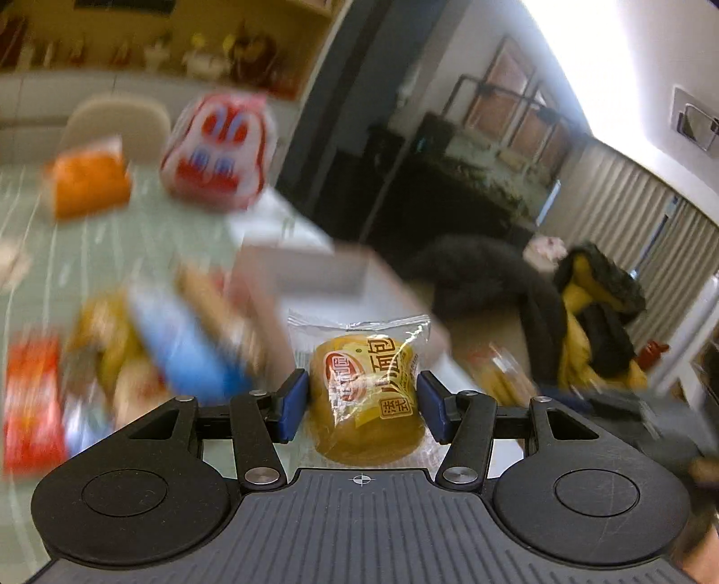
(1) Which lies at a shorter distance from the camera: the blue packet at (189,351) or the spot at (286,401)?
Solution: The spot at (286,401).
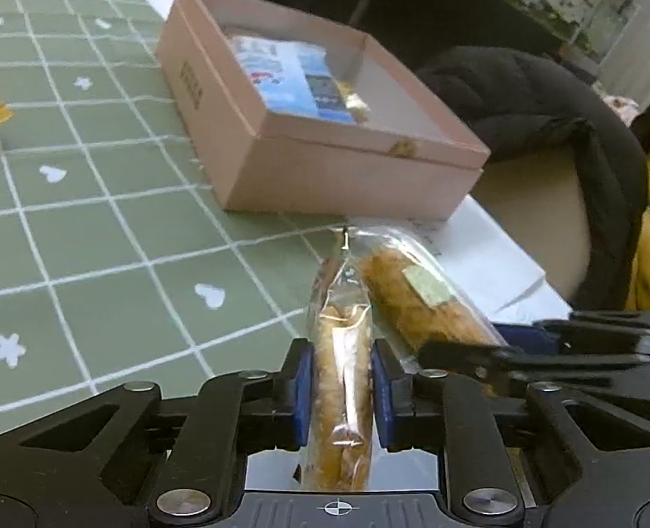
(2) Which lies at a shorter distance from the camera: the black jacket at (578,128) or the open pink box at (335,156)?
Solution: The open pink box.
